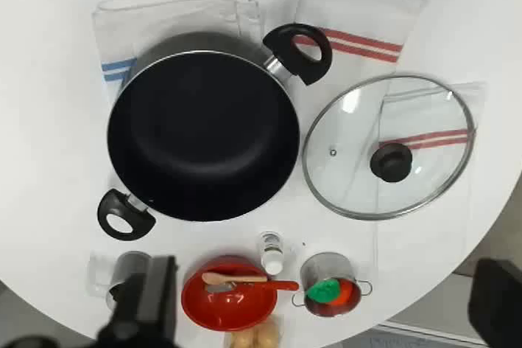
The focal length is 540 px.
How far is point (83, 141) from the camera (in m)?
0.802
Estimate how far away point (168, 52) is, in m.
0.637
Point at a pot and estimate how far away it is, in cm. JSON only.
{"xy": [205, 116], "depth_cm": 77.6}
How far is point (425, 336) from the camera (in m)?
1.696
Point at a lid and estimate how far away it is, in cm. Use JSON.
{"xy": [391, 135], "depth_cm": 79.4}
